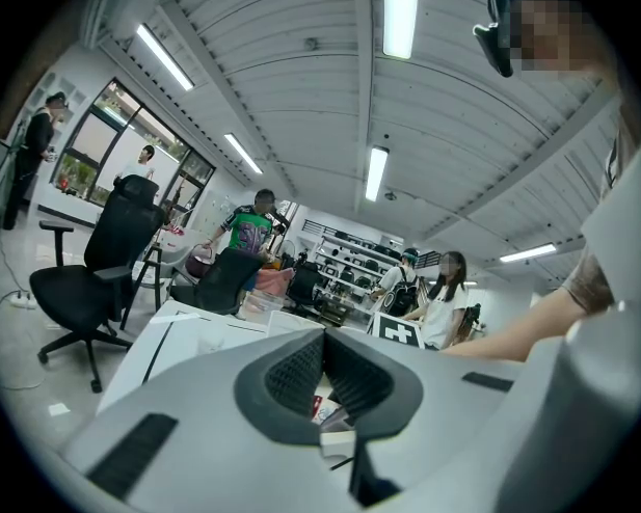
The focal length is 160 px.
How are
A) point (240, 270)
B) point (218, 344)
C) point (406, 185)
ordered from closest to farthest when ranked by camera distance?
point (218, 344)
point (240, 270)
point (406, 185)

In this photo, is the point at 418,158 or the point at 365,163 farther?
the point at 365,163

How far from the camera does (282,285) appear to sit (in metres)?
2.87

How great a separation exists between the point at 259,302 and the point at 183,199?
326.1 cm

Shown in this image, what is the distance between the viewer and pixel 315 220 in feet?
14.87

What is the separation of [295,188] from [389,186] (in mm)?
2575

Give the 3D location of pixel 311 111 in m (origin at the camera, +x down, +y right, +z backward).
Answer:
(-1.906, -0.127, -1.612)

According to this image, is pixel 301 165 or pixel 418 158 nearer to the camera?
pixel 418 158

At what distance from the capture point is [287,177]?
143.09 inches

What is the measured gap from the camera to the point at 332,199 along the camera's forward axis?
392.4cm

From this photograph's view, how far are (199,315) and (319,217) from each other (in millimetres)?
4354

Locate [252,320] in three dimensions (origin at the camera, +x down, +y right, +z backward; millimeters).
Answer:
(910, -956, -2046)

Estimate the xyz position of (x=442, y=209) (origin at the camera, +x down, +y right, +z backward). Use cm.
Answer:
(-79.6, 206.5, -220.5)

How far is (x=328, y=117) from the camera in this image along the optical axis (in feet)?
5.37

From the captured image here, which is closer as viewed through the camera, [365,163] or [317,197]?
[365,163]

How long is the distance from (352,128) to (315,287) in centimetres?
282.5

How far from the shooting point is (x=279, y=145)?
2547mm

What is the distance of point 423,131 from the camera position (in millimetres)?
1276

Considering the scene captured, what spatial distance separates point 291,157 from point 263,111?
3.531 ft

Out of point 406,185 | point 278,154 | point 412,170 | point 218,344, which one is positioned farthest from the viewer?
point 278,154

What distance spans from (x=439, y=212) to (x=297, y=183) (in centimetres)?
331.0

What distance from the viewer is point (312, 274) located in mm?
3139

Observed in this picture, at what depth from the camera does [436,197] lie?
2181 mm
